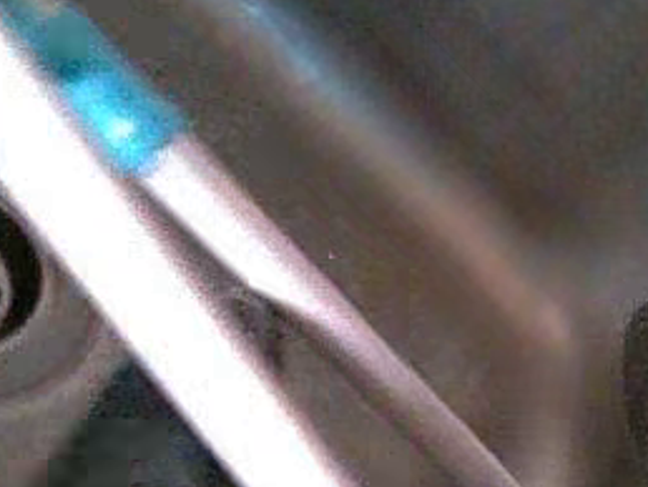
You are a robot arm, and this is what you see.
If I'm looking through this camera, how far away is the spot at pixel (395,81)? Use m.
0.353

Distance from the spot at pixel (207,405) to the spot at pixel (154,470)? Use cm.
0.7

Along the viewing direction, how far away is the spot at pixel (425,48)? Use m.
0.339

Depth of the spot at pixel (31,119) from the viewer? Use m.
0.078

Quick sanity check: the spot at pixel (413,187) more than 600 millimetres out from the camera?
No

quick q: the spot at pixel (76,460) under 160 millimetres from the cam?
Yes

